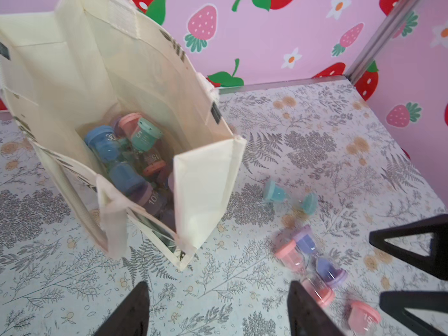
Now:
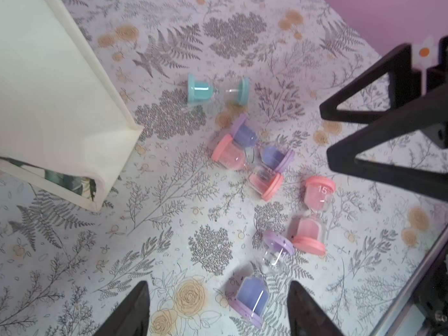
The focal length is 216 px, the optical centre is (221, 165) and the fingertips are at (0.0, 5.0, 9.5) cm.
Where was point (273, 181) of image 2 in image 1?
[325, 295]
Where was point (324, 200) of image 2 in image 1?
[367, 328]
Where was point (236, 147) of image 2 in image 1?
[297, 252]
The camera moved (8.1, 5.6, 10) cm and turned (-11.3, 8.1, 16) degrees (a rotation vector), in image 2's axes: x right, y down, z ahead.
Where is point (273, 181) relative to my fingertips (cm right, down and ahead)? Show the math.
Same point in image 1: (325, 295)
Lens distortion: small, but non-square pixels can throw off triangulation
Estimated depth ≈ 29.7 cm
Right of the camera ≈ 7.1 cm
Down from the camera ≈ 2.0 cm
From the fingertips = (right, down, depth) - fingertips = (7.1, 2.0, 29.7) - (0.0, 5.0, 9.5) = (7.1, -3.0, 20.2) cm
Would the fingertips close on that exact spot? no
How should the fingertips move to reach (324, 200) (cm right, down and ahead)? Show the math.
Same point in image 1: (367, 328)
Lens distortion: small, but non-square pixels can throw off triangulation
Estimated depth ≈ 30.8 cm
Right of the camera ≈ 14.7 cm
Down from the camera ≈ 4.7 cm
From the fingertips = (right, down, depth) - fingertips = (14.7, 4.7, 30.8) - (0.0, 5.0, 9.5) = (14.7, -0.3, 21.3) cm
Would the fingertips close on that exact spot? no
